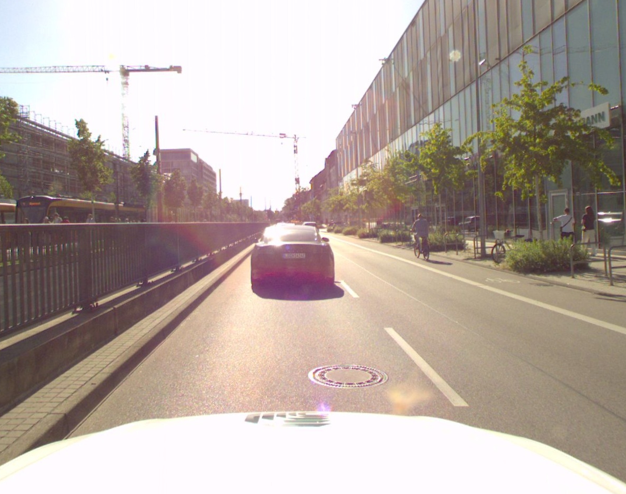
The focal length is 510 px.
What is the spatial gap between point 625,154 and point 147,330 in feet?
55.3

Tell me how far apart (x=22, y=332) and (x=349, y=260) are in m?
14.9

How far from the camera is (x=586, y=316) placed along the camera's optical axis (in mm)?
8205

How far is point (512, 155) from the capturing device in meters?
16.3

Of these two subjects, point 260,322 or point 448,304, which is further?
point 448,304

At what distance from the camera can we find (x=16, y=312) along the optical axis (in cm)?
427

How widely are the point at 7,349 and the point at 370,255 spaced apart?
18.2 m

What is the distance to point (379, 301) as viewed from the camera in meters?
9.39

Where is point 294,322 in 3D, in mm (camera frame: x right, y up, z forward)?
(-305, -1088, 7536)

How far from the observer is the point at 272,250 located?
11083 mm

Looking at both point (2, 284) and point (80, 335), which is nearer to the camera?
point (2, 284)

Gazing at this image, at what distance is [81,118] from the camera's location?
23680 mm

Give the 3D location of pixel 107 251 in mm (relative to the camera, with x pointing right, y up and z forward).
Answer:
(-2700, -63, 6487)

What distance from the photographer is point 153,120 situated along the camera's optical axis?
3859 cm

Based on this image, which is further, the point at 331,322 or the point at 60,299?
the point at 331,322

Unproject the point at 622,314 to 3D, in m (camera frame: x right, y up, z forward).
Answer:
(4.77, -1.02, 8.37)

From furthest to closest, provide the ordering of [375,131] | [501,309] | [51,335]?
[375,131], [501,309], [51,335]

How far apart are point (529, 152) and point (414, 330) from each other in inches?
349

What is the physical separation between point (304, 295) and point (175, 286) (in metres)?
2.56

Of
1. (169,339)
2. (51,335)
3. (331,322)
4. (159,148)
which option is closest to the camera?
(51,335)

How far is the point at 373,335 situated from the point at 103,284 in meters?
3.51

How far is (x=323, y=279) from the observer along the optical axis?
1115 cm

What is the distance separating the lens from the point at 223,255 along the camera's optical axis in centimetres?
1721
